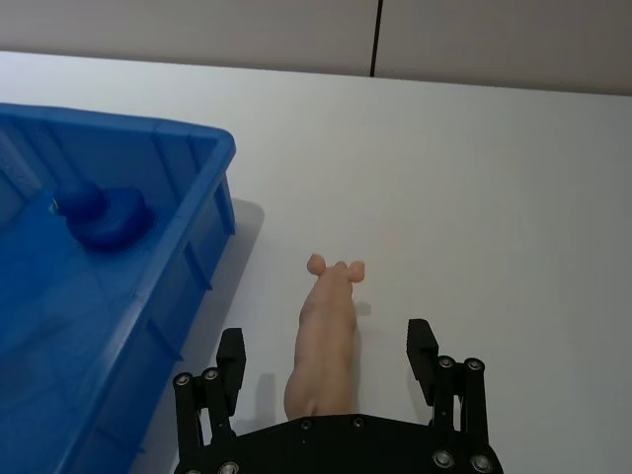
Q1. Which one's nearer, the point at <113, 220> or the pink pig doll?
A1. The pink pig doll

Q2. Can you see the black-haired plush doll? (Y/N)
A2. N

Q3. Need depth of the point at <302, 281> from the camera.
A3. Approx. 255 millimetres

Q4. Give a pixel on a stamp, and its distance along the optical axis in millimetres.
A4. Not in frame

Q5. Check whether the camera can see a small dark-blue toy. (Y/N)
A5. Y

